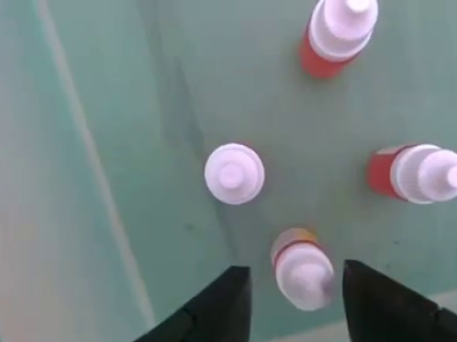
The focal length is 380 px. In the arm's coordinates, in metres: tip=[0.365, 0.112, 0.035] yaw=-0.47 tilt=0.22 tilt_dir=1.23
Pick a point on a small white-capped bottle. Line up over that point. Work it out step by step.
Small white-capped bottle: pixel (303, 267)
Where the gripper would land: (298, 275)
Gap right in the picture ~ 0.002 m
Gap up in the picture ~ 0.003 m
Picture right, in the arm's axes = (cos(yaw), sin(yaw)) = (cos(-0.47), sin(-0.47)) = (0.892, -0.453)
Picture up, in the arm's axes = (-sin(yaw), cos(yaw)) = (0.453, 0.892)
Move = gap right * picture right + gap up * picture up = 0.002 * (0.892, -0.453) + 0.003 * (0.453, 0.892) = (0.003, 0.002) m
Target = tip + move = (0.365, 0.112) + (0.003, 0.002) = (0.368, 0.114) m
Distance to move = sqrt(0.003**2 + 0.002**2) = 0.004 m
Lined up before moving (within 0.02 m)? 0.004 < 0.02, so yes
